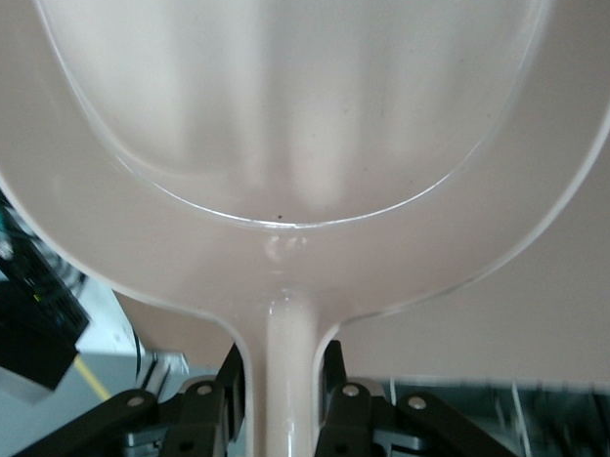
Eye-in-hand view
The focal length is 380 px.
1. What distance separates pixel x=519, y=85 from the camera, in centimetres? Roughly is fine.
around 14 cm
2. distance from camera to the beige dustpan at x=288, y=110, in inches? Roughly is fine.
around 6 in
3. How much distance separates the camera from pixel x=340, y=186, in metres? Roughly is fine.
around 0.17 m
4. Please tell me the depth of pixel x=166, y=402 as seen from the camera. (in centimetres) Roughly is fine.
around 12 cm
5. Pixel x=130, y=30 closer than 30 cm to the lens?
yes
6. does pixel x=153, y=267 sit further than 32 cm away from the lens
no
